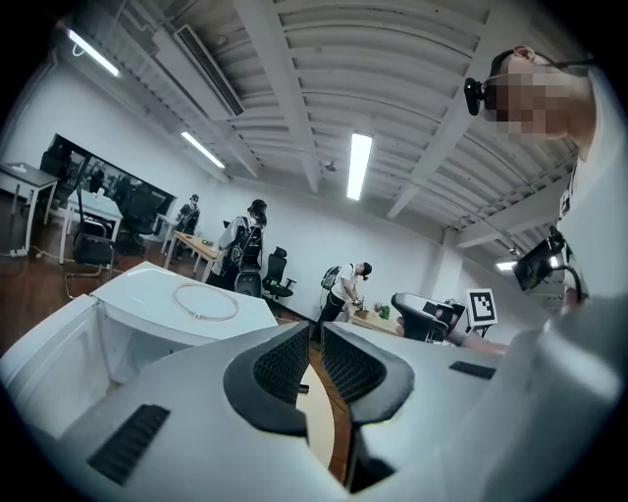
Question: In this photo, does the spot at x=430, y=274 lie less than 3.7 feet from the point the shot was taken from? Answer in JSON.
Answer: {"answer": false}

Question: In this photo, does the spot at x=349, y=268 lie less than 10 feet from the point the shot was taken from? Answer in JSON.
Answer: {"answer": true}

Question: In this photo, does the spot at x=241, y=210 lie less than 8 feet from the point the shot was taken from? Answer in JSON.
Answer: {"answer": false}

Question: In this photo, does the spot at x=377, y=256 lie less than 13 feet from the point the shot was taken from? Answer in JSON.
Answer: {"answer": true}

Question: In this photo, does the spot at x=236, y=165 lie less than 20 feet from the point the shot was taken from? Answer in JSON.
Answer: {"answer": true}

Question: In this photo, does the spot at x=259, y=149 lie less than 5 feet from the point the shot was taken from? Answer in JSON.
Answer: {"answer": false}

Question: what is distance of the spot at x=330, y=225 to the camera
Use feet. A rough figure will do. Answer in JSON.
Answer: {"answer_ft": 10}

